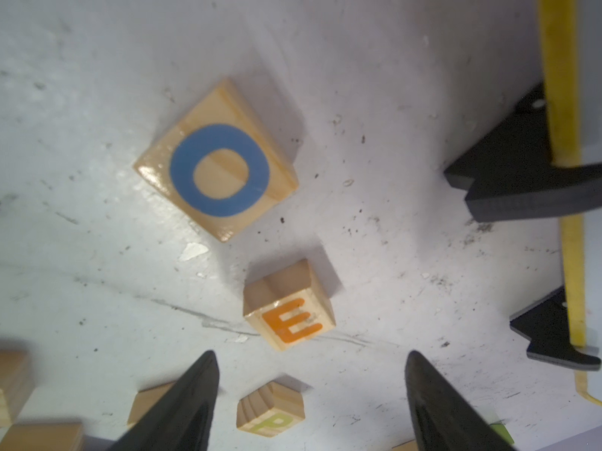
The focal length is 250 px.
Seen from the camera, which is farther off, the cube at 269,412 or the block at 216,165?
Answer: The cube
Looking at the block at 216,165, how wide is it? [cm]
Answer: 3.0 centimeters
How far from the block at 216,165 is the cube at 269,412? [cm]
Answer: 14.0 centimeters
